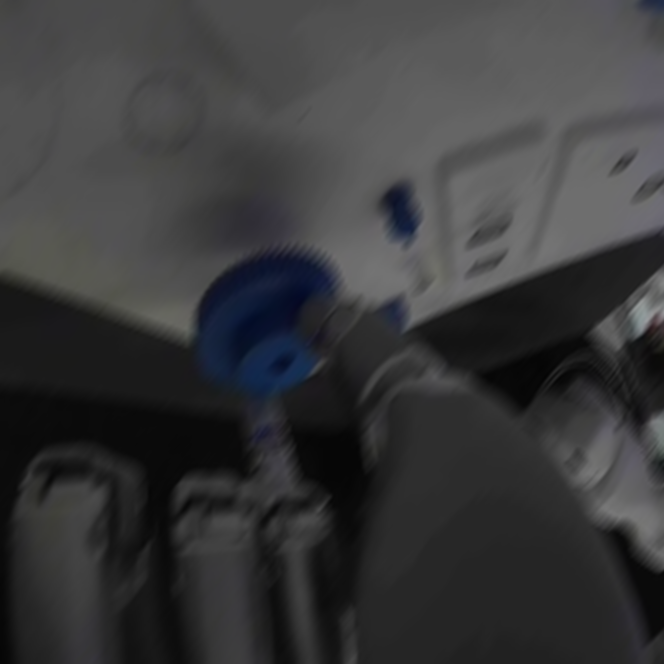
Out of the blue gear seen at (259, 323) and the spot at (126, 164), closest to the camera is the spot at (126, 164).
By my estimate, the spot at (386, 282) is 224 mm from the camera.
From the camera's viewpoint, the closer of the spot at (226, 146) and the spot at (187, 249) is the spot at (226, 146).
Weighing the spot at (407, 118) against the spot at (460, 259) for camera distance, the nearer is the spot at (407, 118).
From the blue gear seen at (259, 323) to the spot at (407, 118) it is 81 mm.
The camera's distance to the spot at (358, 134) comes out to 123 mm.
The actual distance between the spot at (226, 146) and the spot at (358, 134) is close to 46 mm.
